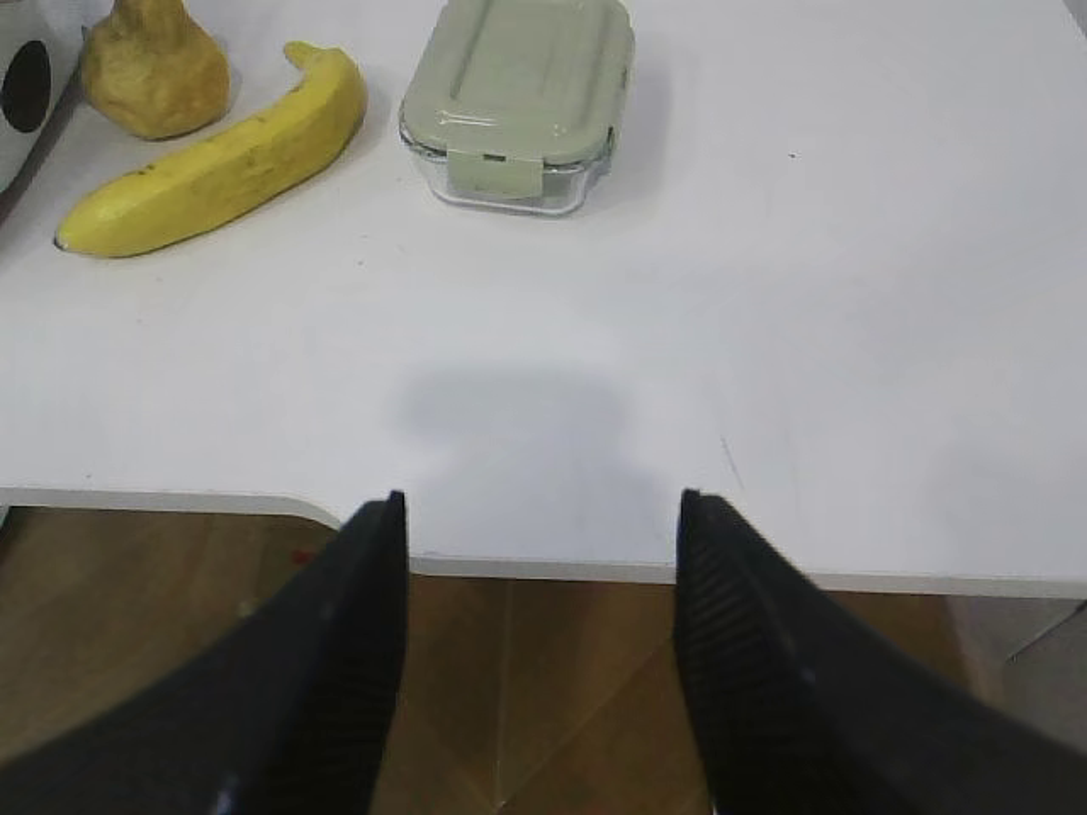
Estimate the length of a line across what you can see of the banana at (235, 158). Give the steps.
True size ≈ 16.5 cm
Opposite edges: (108, 255), (357, 67)
Size in pixels = √((357 - 108)² + (255 - 67)²) = 312 px
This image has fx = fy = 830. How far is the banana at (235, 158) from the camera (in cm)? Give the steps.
Distance = focal length · true size / size in pixels = 830 · 16.5 / 312 = 43.9 cm
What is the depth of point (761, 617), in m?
0.086
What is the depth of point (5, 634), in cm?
103.7
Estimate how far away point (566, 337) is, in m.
0.391
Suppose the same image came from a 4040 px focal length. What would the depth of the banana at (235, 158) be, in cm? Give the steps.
Distance = focal length · true size / size in pixels = 4040 · 16.5 / 312 = 213.7 cm
